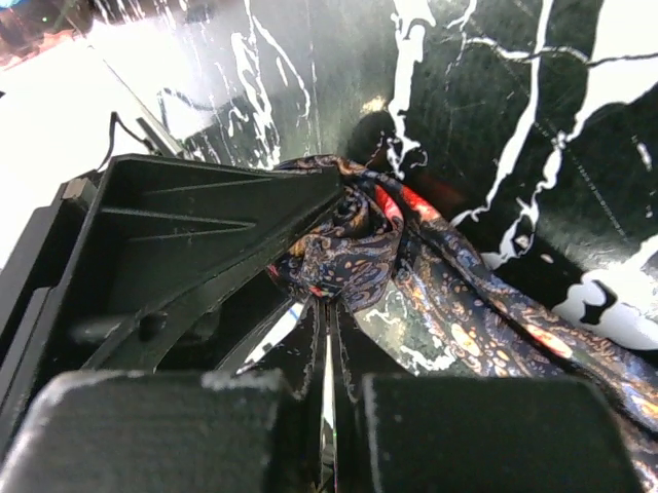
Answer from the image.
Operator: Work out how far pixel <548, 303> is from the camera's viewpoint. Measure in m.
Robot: 0.110 m
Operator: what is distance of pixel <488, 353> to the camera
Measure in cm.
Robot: 12.9 cm
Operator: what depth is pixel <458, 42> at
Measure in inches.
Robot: 3.4 in
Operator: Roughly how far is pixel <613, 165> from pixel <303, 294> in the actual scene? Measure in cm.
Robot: 9.6 cm
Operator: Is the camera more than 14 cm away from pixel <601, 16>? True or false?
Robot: false
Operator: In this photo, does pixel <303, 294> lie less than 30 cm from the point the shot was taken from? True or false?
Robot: true
